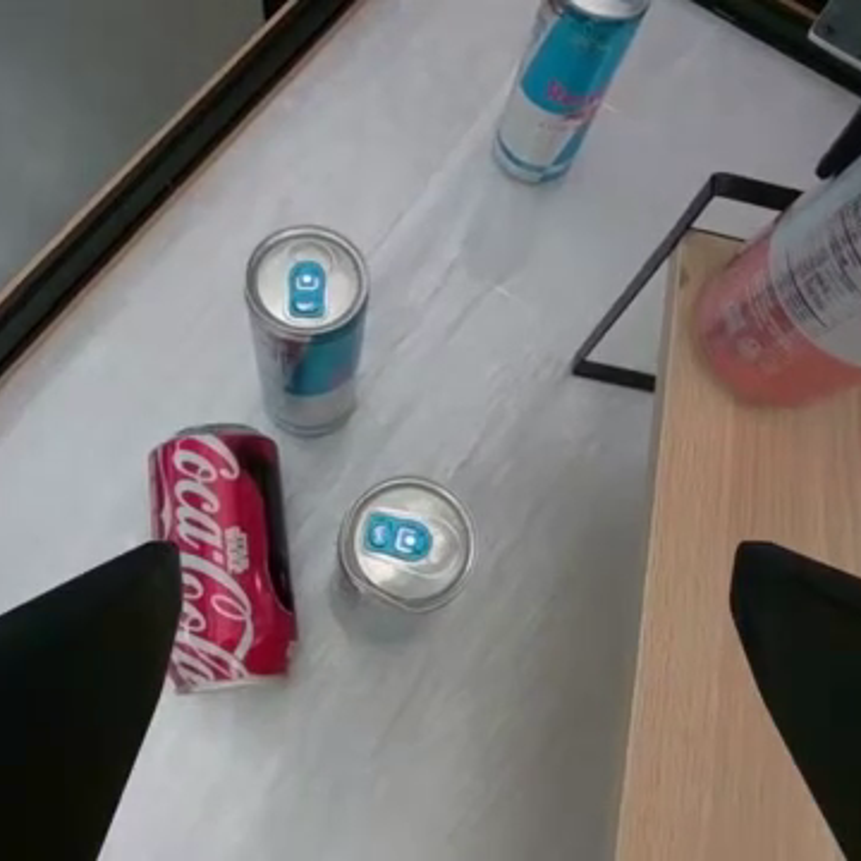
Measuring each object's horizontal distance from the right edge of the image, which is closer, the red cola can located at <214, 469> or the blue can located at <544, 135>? the blue can
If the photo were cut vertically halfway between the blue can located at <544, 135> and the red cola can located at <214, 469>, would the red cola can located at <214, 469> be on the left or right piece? left
